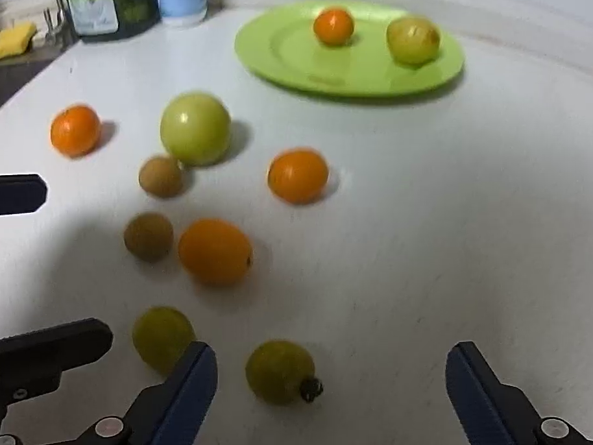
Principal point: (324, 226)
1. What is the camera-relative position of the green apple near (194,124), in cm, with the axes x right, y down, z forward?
(-8.4, -6.9, 22.9)
